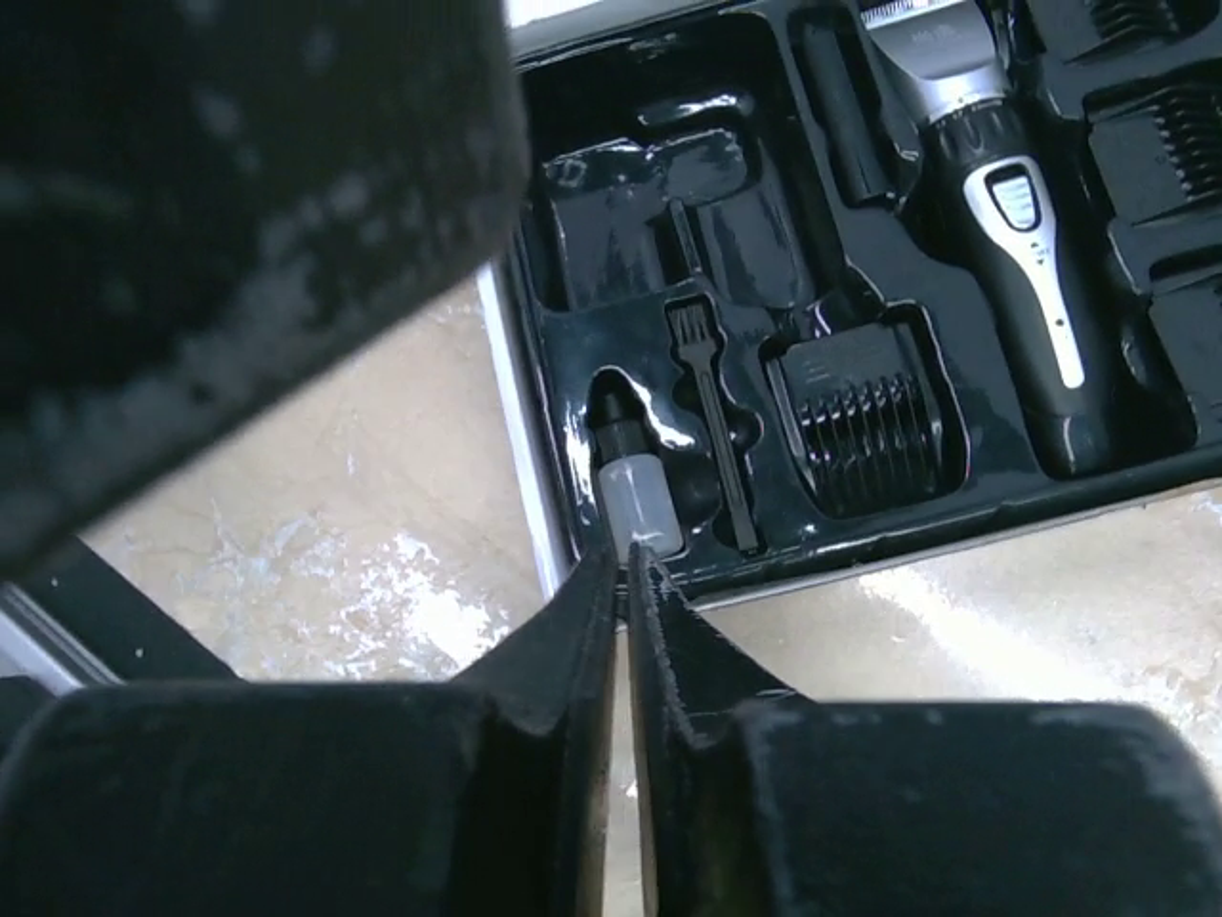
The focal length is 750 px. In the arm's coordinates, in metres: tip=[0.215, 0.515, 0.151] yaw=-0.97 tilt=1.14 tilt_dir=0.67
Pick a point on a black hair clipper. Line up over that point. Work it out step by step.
Black hair clipper: at (936, 46)
Spot straight below the gripper: (659, 597)
Offset right in the image ≈ 0.099 m
Offset up in the image ≈ 0.189 m
Image right, in the arm's axes = (cos(yaw), sin(yaw)) = (cos(-0.97), sin(-0.97)) = (0.565, -0.825)
Image up, in the arm's axes = (-sin(yaw), cos(yaw)) = (0.825, 0.565)
Move = offset right * image right + offset up * image up = 0.099 * (0.565, -0.825) + 0.189 * (0.825, 0.565) = (0.212, 0.025) m
New position = tip + move = (0.215, 0.515) + (0.212, 0.025) = (0.427, 0.540) m
Length of the move = sqrt(0.212^2 + 0.025^2) = 0.213 m
Already lined up (within 0.02 m)? 0.213 >= 0.02, so no
